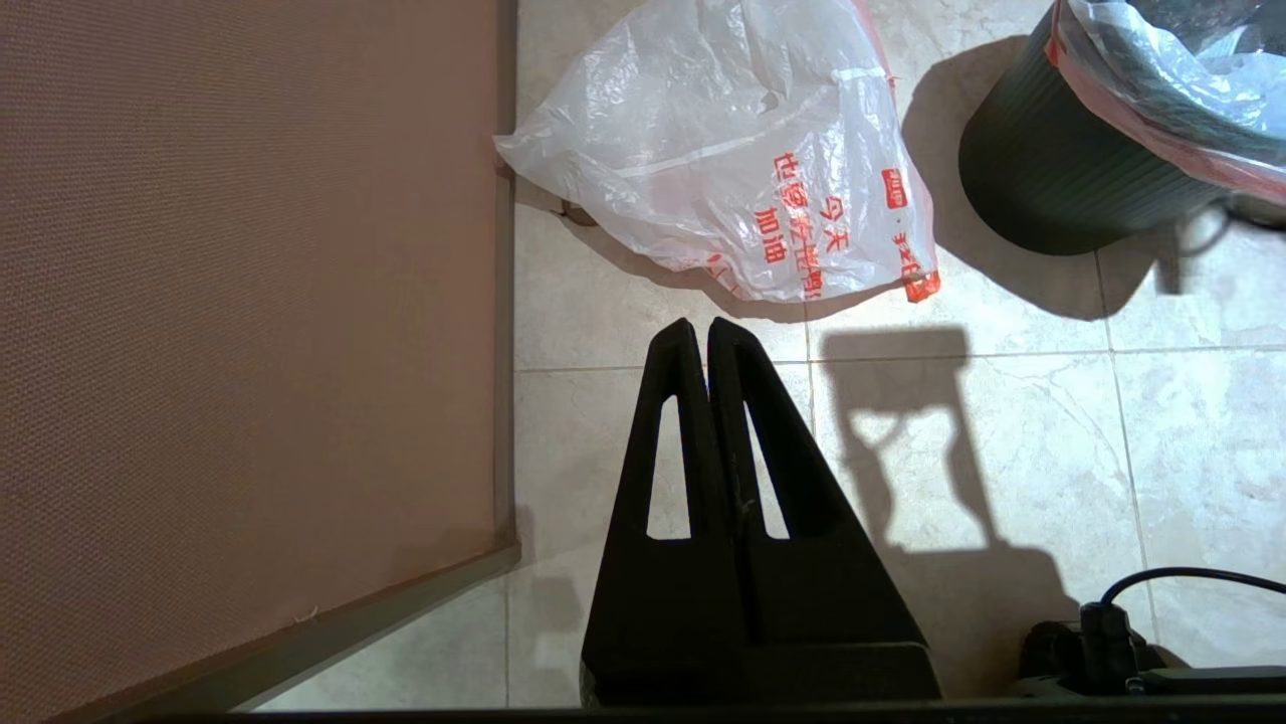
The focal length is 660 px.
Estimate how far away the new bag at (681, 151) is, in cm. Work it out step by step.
Real span ≈ 37.7 cm
Endpoints: (497, 151), (904, 151)
Span in pixels = 904 - 497 = 407 px
Depth = focal length * real span / span in pixels = 660 * 37.7 / 407 = 61.1 cm
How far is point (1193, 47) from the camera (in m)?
0.523
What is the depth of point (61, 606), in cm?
22.0
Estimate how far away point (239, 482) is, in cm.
29.6
